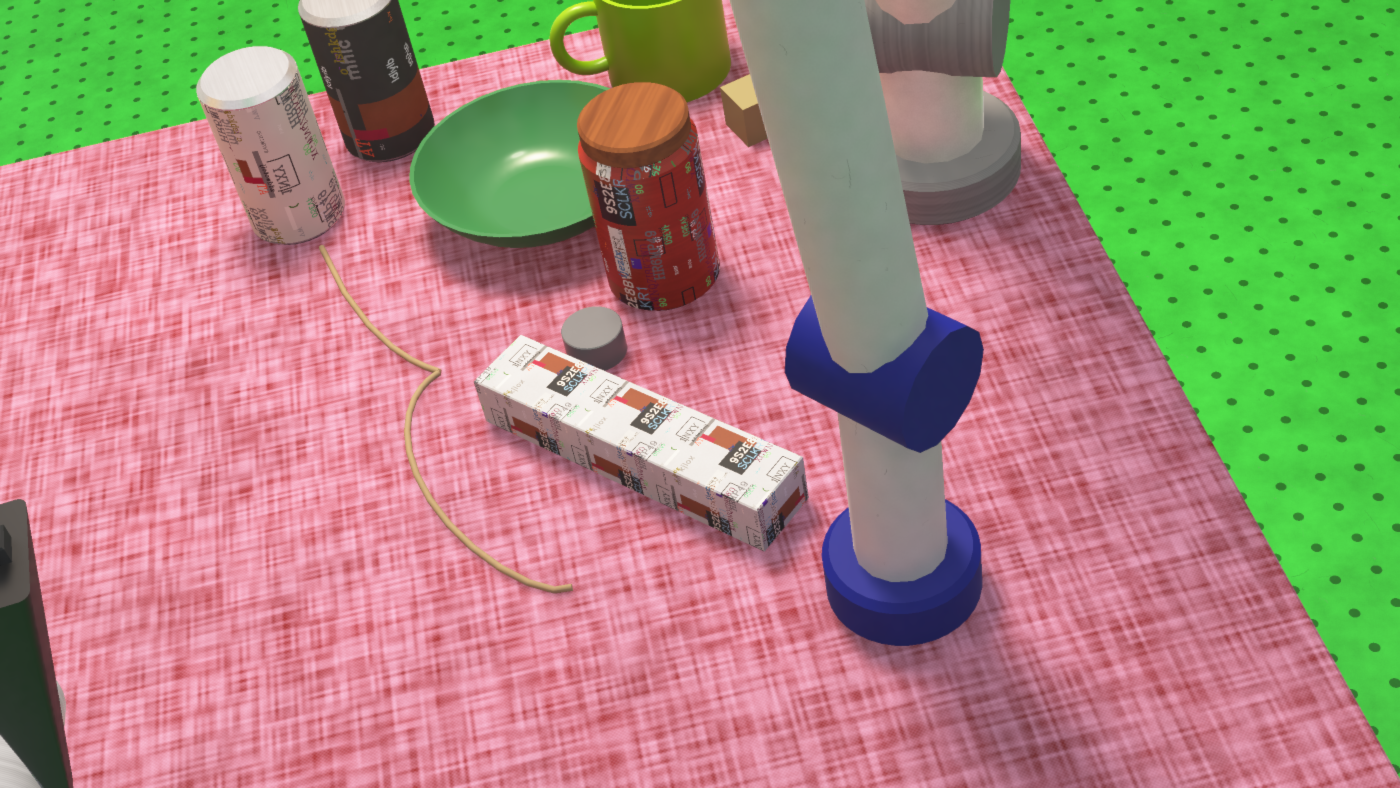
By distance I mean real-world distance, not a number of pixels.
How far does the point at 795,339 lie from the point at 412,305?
0.412m

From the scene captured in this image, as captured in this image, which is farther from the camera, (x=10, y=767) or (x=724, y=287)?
(x=724, y=287)

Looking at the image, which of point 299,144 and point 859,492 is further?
point 299,144

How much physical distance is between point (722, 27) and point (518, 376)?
349mm

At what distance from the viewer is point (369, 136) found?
126.2cm

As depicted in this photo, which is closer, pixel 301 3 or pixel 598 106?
pixel 598 106

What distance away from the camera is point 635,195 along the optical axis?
41.80 inches

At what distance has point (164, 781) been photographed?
3.081 feet

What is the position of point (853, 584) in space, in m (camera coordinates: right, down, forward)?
(0.078, 0.097, 0.923)

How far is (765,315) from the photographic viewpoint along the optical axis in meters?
1.120

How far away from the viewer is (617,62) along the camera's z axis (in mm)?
1273

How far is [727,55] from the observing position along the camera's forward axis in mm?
1293

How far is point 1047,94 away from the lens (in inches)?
100.79

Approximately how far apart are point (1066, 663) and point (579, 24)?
209.0cm

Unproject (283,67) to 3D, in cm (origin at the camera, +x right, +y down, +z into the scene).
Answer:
(-26.8, -21.0, 116.4)

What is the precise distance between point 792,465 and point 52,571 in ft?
1.434

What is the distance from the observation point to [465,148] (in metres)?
1.244
